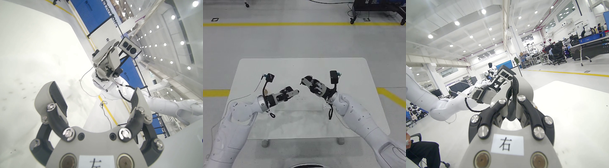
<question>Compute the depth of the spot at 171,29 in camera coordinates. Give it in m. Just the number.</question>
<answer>4.03</answer>
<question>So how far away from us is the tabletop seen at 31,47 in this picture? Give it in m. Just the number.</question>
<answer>0.26</answer>
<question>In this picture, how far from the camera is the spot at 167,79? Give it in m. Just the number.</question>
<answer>5.34</answer>
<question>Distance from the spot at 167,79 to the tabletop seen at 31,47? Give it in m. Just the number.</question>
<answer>7.33</answer>
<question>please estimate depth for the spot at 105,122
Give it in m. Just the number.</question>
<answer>1.88</answer>
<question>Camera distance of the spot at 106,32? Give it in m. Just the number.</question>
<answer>2.66</answer>
